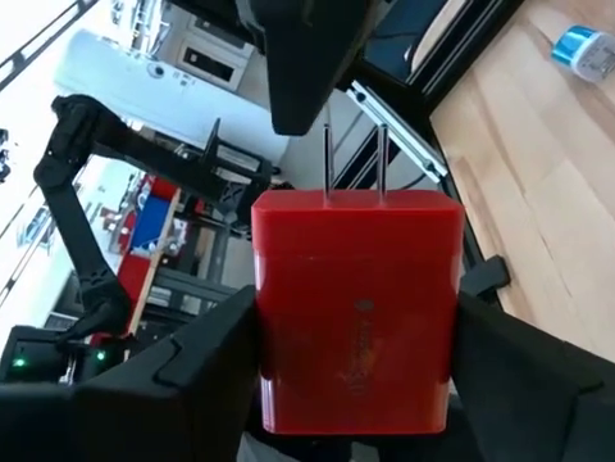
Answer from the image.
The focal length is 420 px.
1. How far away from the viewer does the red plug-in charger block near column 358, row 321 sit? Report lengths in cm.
Roughly 9.1 cm.
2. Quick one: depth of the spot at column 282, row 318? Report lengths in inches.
3.6 in.
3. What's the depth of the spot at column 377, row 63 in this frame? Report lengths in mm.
Looks like 537 mm.
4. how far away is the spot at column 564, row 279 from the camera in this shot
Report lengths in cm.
It's 28.4 cm away.
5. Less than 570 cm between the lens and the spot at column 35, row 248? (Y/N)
Y
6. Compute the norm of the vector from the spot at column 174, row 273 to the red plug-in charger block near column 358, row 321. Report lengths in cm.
About 335.6 cm, straight-line.
